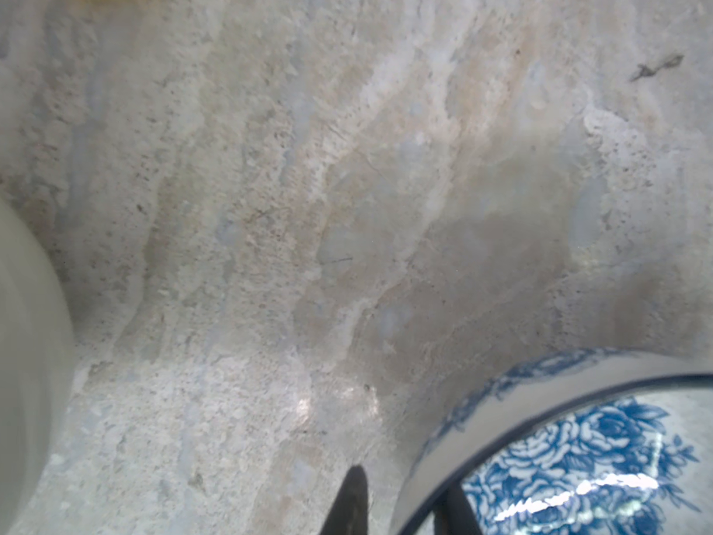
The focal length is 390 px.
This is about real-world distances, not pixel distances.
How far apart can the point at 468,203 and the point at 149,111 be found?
90 mm

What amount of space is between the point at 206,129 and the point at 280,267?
4.0 cm

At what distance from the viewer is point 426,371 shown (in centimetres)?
12.6

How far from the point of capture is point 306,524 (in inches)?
5.68

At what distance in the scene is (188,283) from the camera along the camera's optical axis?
4.86 inches

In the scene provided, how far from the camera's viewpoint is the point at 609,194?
0.107 m

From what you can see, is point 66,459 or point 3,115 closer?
point 3,115

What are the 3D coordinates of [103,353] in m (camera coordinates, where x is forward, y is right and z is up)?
(0.131, -0.076, -0.024)

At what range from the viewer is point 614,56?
0.322 feet

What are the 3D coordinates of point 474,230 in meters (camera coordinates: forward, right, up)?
(0.113, 0.036, 0.010)

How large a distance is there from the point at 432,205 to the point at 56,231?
4.21 inches

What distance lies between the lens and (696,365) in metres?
0.118

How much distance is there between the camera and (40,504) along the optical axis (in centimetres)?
14.8

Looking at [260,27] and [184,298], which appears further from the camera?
[184,298]

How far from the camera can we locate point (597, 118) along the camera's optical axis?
0.102 metres

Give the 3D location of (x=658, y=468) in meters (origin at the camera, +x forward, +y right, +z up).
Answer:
(0.111, 0.093, -0.058)

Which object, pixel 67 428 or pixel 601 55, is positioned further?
pixel 67 428

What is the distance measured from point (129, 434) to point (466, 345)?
0.113 m

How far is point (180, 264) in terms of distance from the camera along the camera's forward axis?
0.400 feet

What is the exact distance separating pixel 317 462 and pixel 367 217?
0.264 feet
